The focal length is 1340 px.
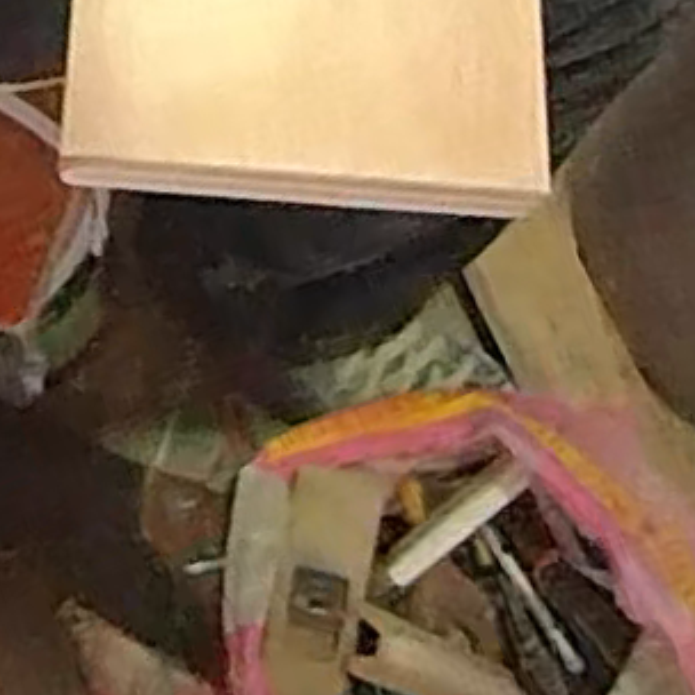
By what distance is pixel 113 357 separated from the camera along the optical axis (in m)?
0.918

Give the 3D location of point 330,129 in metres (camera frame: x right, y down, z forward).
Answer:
(-0.004, -0.053, 0.325)

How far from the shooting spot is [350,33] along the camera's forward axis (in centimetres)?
33.4

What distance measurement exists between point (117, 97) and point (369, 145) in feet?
0.204

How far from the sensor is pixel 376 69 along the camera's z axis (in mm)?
333

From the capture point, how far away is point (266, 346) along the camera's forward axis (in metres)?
0.771

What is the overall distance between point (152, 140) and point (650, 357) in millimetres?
628

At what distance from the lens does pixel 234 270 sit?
70.6 centimetres

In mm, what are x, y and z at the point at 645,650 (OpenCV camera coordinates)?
(152, 155, 716)

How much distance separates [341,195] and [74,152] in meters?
0.066

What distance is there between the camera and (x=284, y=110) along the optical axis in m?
0.323

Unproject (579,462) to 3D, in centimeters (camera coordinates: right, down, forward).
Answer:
(11.4, 5.6, 67.9)

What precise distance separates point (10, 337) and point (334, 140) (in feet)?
1.273

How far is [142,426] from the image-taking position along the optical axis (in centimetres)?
84.9

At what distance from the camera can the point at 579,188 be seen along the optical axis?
2.927ft

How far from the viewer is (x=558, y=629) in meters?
0.825
